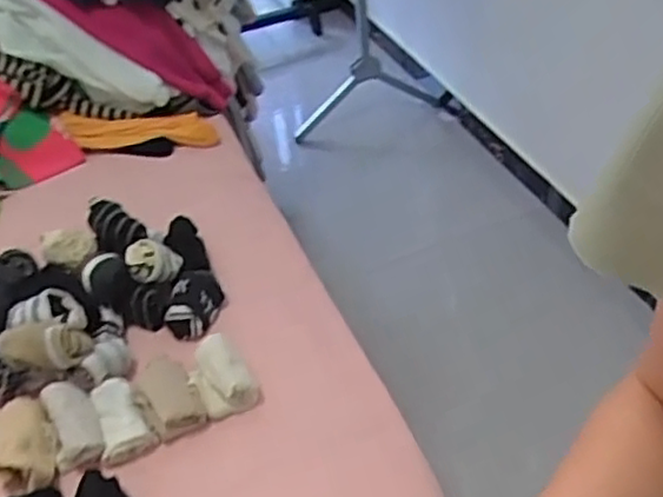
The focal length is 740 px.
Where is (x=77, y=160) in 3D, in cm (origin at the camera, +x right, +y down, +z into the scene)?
(-46.1, -15.9, 133.7)

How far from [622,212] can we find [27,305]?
0.818 meters

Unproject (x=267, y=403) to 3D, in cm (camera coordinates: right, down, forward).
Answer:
(-7.7, 18.9, 90.4)

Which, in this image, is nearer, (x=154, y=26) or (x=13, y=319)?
(x=13, y=319)

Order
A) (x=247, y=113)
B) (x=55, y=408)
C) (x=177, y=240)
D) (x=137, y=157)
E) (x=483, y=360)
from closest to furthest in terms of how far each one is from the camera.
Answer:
(x=55, y=408) → (x=177, y=240) → (x=137, y=157) → (x=247, y=113) → (x=483, y=360)

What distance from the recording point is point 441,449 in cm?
196.8

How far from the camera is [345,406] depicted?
91.8cm

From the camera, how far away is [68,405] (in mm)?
875

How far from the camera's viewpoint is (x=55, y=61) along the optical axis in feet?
4.460

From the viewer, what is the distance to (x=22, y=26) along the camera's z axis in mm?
1358

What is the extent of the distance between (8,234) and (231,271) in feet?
1.420

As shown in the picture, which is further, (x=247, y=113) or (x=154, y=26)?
(x=247, y=113)

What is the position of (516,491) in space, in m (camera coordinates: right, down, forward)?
(0.486, 0.639, 1.969)

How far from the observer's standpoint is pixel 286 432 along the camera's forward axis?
890 millimetres

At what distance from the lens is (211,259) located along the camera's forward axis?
108.9 cm

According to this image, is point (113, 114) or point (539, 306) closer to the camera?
point (113, 114)

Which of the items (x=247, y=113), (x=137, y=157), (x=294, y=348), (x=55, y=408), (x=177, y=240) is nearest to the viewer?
(x=55, y=408)

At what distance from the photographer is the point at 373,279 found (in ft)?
6.151

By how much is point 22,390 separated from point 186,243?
0.311 metres

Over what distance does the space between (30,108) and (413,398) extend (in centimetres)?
118.6

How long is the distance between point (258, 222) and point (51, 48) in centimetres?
51.5

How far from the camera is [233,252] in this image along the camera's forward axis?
3.754 ft

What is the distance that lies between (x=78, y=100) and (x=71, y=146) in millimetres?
93
